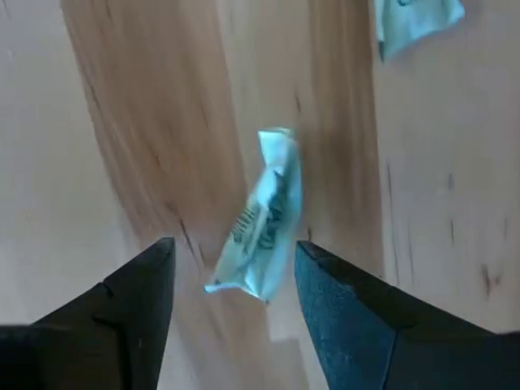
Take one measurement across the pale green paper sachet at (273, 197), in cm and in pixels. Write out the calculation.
Real size: about 5.0 cm
Endpoints: (242, 288), (294, 140)
Size in the image = sqrt((294 - 242)^2 + (288 - 140)^2) = 157 px
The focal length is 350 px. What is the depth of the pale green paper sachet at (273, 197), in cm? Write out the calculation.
Distance from the camera = focal length * real size / size in the image = 350 * 5.0 / 157 = 11.1 cm
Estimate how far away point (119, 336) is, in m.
0.062
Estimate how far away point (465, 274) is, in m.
0.125
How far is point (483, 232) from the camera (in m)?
0.121
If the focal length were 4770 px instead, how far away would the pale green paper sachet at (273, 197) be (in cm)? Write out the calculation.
Distance from the camera = focal length * real size / size in the image = 4770 * 5.0 / 157 = 151.9 cm
